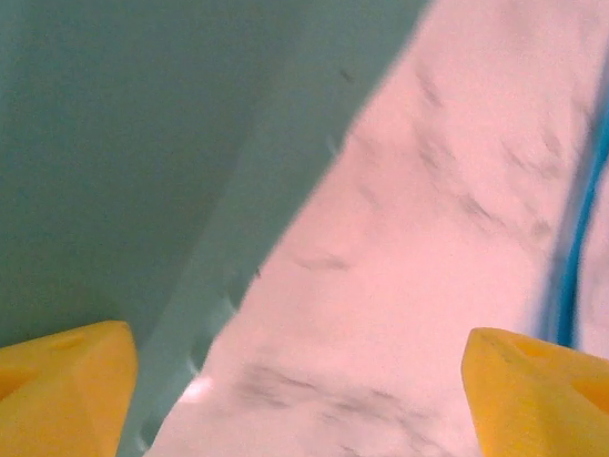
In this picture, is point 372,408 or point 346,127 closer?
point 346,127

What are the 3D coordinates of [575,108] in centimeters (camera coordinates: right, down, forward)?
(11.8, -5.2, 18.8)

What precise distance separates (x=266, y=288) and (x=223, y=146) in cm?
3.9

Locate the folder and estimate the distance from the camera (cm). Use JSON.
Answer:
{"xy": [88, 114], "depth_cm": 8.0}

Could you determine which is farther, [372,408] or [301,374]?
[372,408]

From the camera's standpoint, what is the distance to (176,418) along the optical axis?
106 millimetres

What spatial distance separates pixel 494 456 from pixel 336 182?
0.072 metres

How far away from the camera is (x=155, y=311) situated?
96 millimetres

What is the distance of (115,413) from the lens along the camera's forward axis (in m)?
0.088

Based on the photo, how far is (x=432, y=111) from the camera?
0.136 m

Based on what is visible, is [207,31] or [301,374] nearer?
[207,31]

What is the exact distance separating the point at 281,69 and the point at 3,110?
57 mm

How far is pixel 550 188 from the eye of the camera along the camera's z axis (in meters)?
0.190

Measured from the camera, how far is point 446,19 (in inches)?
5.12

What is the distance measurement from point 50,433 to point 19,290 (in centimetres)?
2.8

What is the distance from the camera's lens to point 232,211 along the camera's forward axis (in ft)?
0.335

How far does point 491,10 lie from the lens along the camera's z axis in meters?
0.142

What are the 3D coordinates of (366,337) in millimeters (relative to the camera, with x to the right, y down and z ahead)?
(20, 35, 141)
